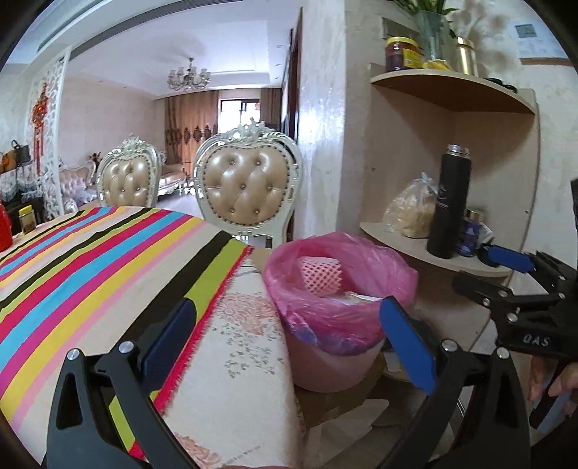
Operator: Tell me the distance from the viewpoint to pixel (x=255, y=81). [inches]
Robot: 154.2 in
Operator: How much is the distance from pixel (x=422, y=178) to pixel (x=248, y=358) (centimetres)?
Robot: 52.8 cm
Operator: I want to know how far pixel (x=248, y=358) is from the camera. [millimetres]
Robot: 202 mm
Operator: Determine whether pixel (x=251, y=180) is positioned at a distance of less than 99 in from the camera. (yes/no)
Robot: Yes
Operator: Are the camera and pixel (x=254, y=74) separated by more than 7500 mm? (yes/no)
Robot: No
